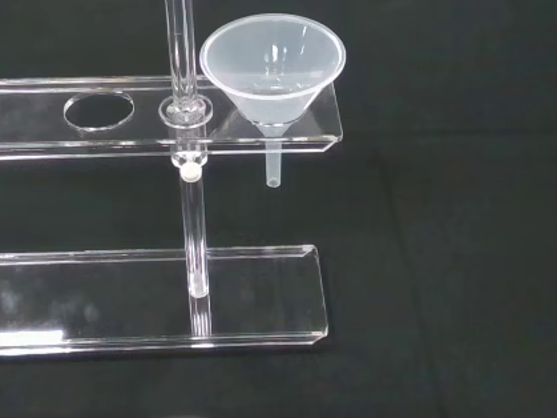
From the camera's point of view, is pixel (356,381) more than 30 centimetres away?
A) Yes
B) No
A
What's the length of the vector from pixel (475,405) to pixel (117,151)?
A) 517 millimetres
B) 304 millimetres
B
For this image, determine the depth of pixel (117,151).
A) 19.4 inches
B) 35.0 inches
A
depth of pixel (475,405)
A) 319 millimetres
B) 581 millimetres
B
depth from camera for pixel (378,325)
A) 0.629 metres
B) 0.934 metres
A
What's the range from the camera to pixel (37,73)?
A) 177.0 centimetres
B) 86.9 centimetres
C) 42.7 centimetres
B
